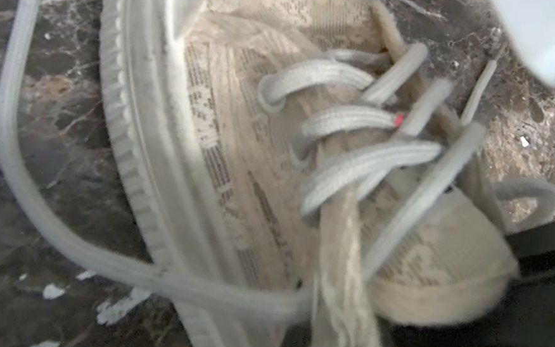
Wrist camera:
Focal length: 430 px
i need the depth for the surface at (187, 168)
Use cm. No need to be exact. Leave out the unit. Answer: 11
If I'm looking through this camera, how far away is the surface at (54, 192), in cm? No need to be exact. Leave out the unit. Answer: 13
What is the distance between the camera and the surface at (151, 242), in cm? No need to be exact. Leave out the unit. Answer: 13
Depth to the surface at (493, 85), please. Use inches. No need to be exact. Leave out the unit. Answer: 10
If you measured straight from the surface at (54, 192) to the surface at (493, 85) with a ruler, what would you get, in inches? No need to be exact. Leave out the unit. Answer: 9
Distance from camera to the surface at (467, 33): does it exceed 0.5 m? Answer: no
